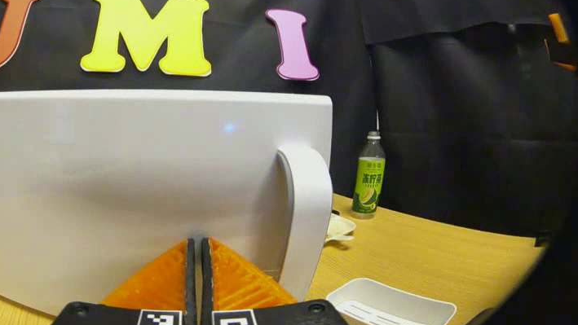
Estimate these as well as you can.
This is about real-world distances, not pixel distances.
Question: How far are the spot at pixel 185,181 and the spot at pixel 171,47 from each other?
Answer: 23.3 inches

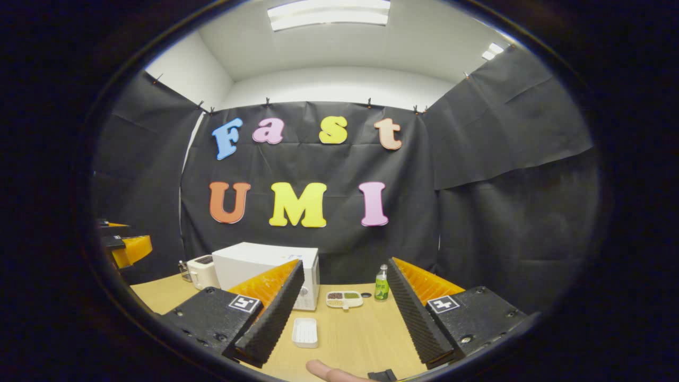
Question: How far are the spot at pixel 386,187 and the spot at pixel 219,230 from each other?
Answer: 43.9 inches

